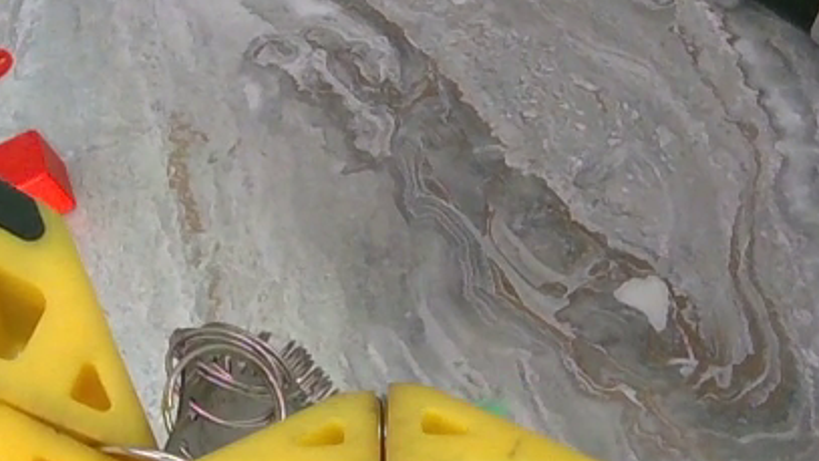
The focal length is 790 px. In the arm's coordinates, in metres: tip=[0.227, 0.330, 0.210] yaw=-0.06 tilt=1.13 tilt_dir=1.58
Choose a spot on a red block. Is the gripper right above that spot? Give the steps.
Red block: at (23, 162)
Where the gripper would land: below the picture
Error right in the picture ≈ -0.178 m
Error up in the picture ≈ 0.178 m
Picture right, in the arm's axes = (cos(yaw), sin(yaw)) = (cos(-0.06), sin(-0.06)) = (0.998, -0.060)
Picture up, in the arm's axes = (-sin(yaw), cos(yaw)) = (0.060, 0.998)
Move = error right × picture right + error up × picture up = -0.178 × (0.998, -0.060) + 0.178 × (0.060, 0.998) = (-0.167, 0.188) m
New position = tip + move = (0.227, 0.330) + (-0.167, 0.188) = (0.060, 0.518) m
Length of the move = √((-0.167)² + 0.188²) = 0.251 m
Lined up (within 0.02 m)? 0.251 ≥ 0.02, so no
